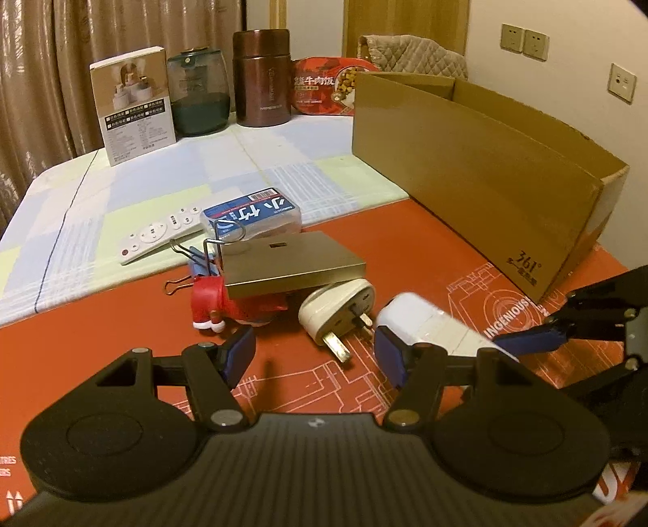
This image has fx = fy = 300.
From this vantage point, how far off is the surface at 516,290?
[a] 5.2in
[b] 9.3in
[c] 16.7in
b

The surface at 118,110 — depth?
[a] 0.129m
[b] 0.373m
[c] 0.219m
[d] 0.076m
b

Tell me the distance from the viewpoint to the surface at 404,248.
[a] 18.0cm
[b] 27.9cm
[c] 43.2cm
b

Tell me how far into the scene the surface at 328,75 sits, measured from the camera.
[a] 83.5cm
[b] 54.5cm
b

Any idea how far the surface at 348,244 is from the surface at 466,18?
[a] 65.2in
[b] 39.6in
b

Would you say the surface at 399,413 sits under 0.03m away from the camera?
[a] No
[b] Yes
a

